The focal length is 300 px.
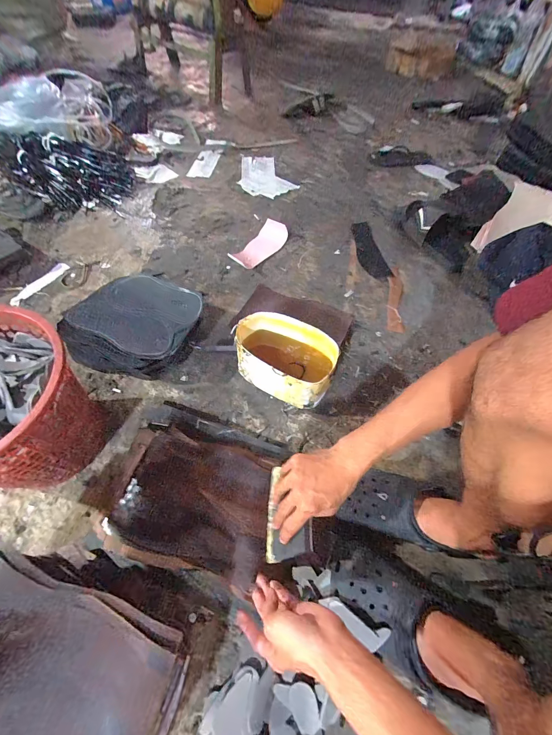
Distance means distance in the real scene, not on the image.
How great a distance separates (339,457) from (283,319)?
0.30 meters

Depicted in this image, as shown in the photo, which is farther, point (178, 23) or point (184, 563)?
point (178, 23)

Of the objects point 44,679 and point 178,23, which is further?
point 178,23

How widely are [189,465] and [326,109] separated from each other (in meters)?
1.78

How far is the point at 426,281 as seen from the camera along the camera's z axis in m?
0.82

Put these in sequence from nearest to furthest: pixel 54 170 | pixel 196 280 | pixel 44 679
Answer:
pixel 44 679, pixel 196 280, pixel 54 170

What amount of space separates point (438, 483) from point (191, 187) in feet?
3.73

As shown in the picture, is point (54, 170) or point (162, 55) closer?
point (54, 170)

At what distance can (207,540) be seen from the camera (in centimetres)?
47.8

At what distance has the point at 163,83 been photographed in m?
1.53

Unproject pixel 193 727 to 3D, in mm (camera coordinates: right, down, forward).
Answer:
(-110, 482, 404)

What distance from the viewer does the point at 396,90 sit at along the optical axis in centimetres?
137.5

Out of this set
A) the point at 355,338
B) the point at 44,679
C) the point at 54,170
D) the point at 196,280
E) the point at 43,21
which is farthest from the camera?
the point at 43,21

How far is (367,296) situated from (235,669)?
2.548 feet

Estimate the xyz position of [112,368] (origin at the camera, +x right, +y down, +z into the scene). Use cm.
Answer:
(-36.2, 0.2, 66.7)

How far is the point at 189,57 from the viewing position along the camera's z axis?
138.4 cm

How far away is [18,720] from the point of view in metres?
0.30

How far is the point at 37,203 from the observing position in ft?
3.05

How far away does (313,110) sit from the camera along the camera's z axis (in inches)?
57.18

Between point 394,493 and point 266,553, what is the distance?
0.23m

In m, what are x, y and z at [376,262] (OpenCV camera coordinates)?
(0.285, -0.295, 0.851)

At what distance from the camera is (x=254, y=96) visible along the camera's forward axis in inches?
58.86

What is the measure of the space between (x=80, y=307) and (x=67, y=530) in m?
0.47
